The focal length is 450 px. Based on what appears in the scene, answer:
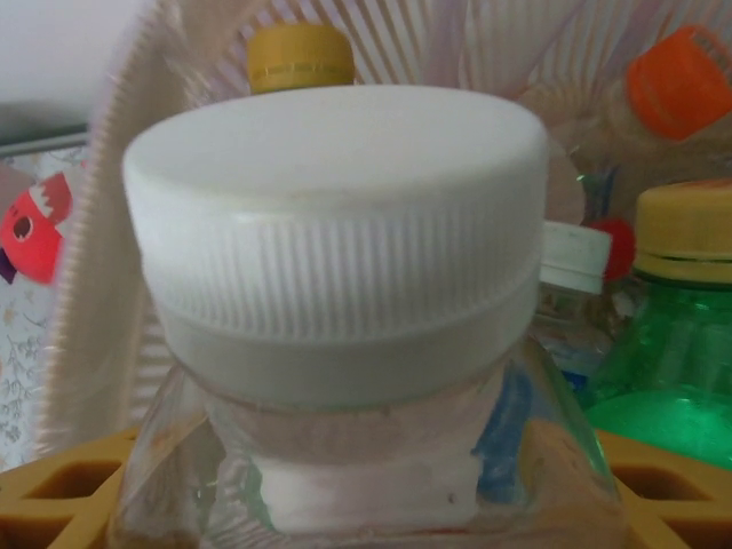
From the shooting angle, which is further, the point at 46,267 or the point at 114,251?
the point at 46,267

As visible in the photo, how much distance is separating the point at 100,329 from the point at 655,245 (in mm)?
138

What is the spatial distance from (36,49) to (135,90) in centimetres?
48.6

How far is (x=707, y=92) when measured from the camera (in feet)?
0.425

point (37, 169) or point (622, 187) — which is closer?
point (622, 187)

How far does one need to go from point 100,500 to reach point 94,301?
0.069 m

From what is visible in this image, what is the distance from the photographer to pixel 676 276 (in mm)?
99

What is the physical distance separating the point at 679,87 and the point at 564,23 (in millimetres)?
44

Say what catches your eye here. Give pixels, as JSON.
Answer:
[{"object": "bottle", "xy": [344, 344]}]

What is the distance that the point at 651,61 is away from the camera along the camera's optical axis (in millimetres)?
139

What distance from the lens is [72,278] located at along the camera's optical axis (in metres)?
0.110

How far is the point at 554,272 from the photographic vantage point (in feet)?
0.514

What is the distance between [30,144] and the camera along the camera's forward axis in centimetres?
59.3

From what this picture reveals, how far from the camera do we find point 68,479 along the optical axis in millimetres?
70

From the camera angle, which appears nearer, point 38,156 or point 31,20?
point 31,20

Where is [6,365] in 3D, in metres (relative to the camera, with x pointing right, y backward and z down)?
(-0.421, -0.520, 0.107)

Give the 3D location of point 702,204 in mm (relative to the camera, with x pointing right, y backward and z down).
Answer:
(70, -93, -15)

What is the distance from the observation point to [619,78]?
0.154 metres
